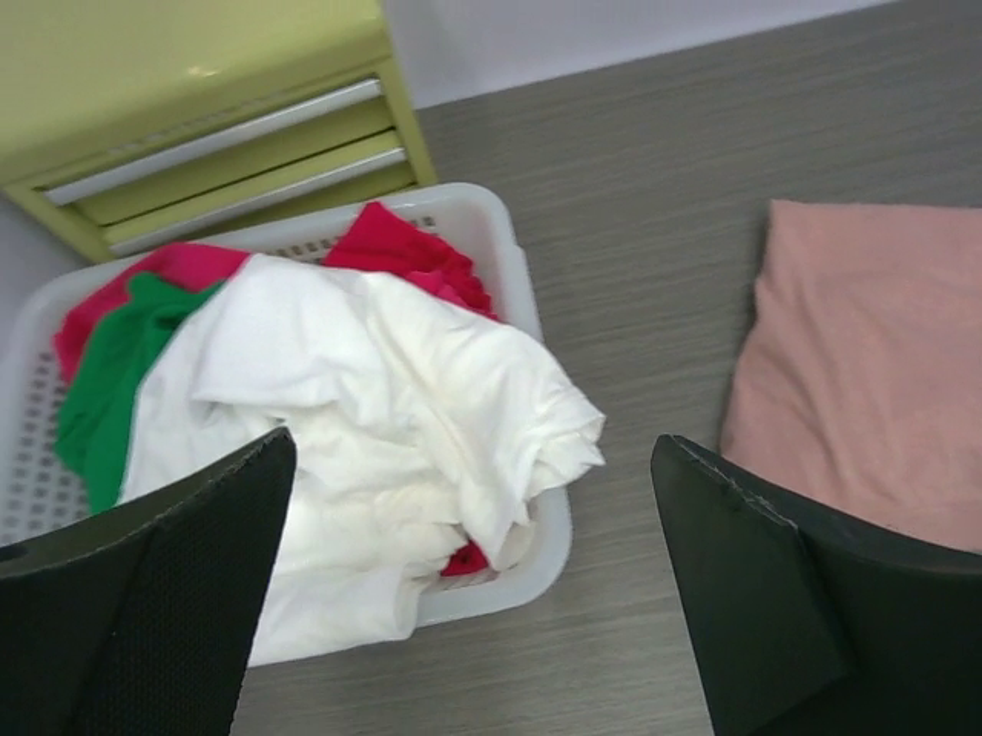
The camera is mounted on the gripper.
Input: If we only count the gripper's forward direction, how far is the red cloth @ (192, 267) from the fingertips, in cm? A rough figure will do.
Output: Around 22 cm.
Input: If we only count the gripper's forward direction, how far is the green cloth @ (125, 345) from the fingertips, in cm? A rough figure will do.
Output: Around 17 cm.
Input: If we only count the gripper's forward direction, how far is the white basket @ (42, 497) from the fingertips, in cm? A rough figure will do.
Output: Around 10 cm.
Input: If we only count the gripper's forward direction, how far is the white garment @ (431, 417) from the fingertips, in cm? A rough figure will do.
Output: Around 10 cm.
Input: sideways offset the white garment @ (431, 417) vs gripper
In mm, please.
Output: 27 mm to the left.
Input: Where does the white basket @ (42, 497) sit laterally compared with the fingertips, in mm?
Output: 285 mm to the left.
